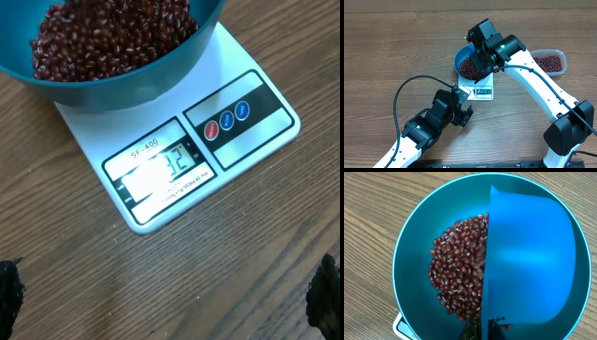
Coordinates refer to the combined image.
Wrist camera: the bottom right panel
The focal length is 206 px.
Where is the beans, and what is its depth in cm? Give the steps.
Location: (455, 273)
Edges: (452, 313), (459, 221)
Size in pixels = √((459 − 452)² + (313 − 221)²) = 92 px
Real size ≈ 9.6 cm
Distance from the camera = focal length × real size ÷ size in pixels = 206 × 9.6 ÷ 92 = 21.5 cm
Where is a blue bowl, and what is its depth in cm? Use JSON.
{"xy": [406, 264], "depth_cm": 18.5}
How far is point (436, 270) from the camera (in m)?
0.212
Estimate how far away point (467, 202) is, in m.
0.205
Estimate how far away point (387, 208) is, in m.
0.277
